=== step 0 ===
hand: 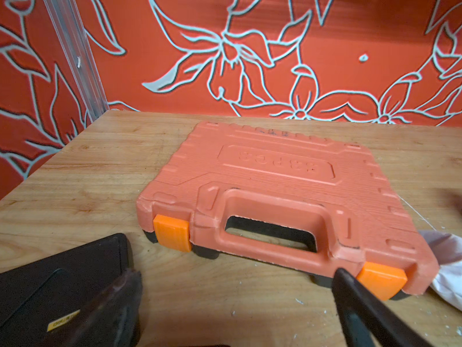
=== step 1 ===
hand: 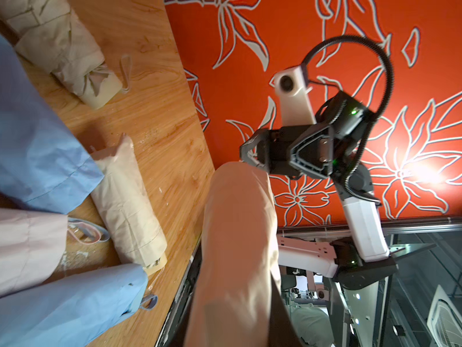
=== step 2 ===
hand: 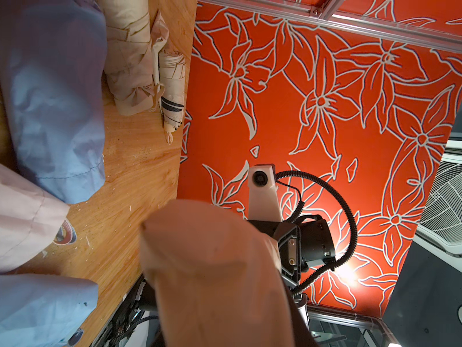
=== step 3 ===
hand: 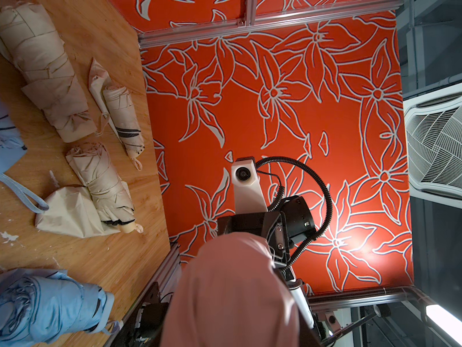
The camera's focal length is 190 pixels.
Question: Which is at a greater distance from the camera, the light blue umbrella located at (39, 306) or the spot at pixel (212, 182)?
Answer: the spot at pixel (212, 182)

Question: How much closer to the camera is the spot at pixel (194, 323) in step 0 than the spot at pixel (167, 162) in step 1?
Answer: 267 mm

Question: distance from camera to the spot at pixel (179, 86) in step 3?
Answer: 742 mm

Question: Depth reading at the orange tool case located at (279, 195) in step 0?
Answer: 196 mm

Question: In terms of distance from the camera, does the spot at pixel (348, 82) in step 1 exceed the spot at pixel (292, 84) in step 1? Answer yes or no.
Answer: yes

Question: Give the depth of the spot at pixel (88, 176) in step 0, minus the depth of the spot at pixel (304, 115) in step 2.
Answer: -386 mm

